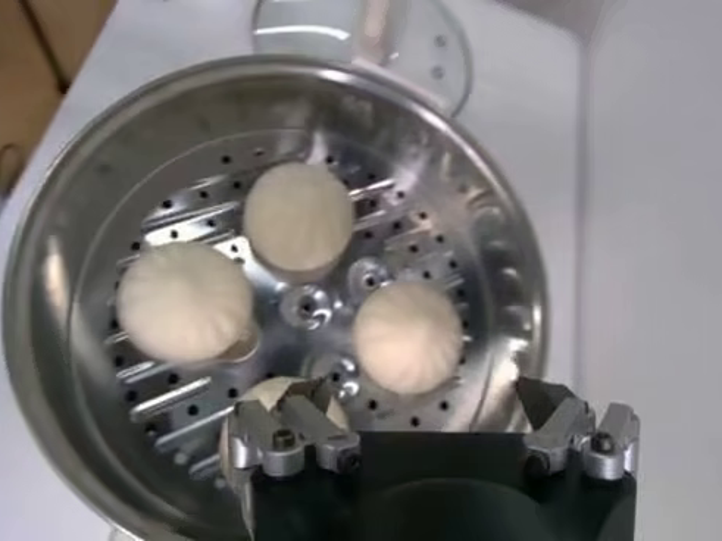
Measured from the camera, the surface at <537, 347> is 29.1 cm away.
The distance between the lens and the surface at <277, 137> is 37.9 cm.
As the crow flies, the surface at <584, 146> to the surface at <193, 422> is 60.3 cm.
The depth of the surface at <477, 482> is 13.4 cm.
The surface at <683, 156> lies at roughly 45.2 cm from the camera.
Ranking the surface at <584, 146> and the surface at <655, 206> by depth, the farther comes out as the surface at <584, 146>.
